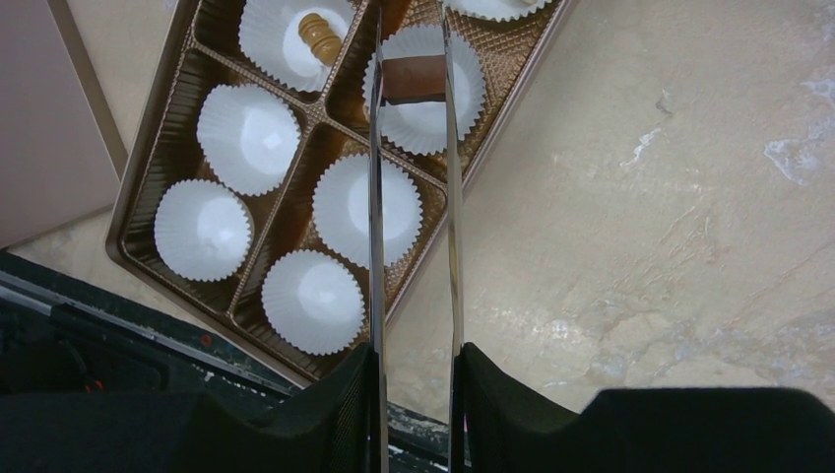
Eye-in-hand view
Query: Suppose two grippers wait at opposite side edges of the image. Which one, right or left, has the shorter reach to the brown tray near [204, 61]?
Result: left
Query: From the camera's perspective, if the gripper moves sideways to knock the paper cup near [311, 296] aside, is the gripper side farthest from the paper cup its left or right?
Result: right
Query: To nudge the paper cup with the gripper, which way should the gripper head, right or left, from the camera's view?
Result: left
